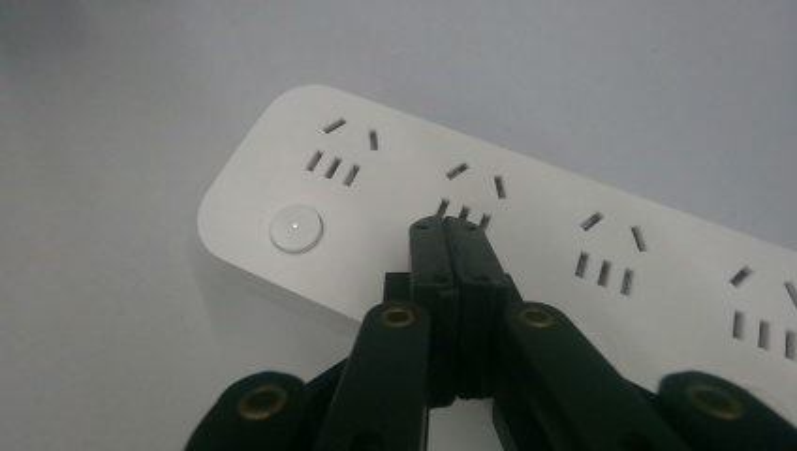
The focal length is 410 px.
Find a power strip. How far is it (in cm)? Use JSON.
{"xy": [673, 288], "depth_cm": 11.2}
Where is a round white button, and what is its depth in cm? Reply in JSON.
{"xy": [297, 224], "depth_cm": 11.8}
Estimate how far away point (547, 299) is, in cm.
11.1
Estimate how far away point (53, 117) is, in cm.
17.2
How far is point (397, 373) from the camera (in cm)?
5.8
